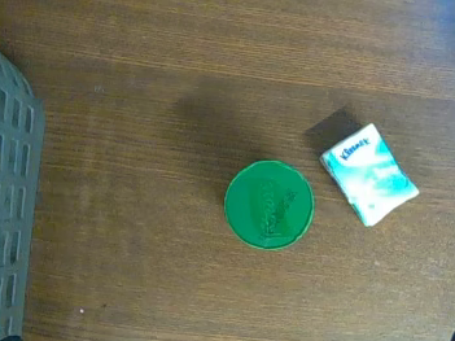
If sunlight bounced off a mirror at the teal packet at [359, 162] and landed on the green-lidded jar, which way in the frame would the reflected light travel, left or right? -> left
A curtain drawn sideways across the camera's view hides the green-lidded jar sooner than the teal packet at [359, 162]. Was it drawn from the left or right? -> left
